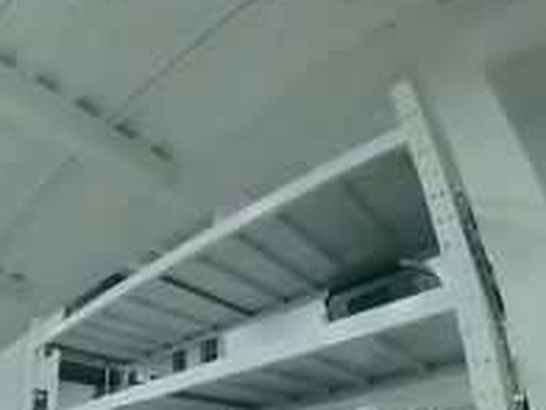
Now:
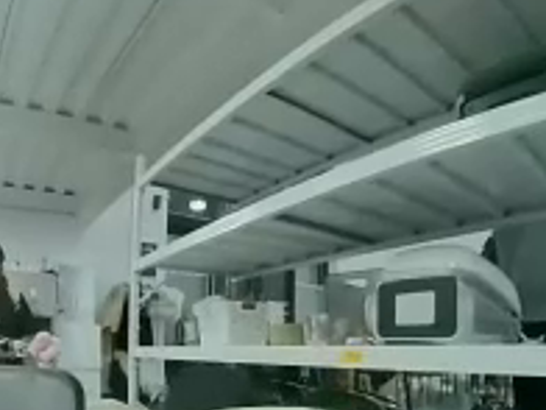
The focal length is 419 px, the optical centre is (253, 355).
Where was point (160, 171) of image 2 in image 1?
[57, 335]
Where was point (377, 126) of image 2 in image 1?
[257, 304]
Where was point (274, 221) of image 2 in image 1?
[170, 398]
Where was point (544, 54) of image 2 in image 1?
[399, 253]
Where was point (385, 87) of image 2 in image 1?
[264, 274]
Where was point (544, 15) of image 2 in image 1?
[402, 216]
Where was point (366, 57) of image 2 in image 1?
[247, 251]
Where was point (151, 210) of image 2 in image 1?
[43, 360]
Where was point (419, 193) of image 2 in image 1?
[295, 373]
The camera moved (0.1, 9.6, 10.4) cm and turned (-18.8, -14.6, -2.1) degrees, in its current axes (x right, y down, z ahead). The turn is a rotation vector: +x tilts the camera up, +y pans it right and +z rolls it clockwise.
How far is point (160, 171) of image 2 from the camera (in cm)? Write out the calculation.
Match in image 1: (57, 335)
Lens distortion: too large to triangulate
Estimated depth ≈ 180.4 cm
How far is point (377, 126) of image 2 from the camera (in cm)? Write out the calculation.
Match in image 1: (257, 304)
Lens distortion: too large to triangulate
Estimated depth ≈ 140.2 cm
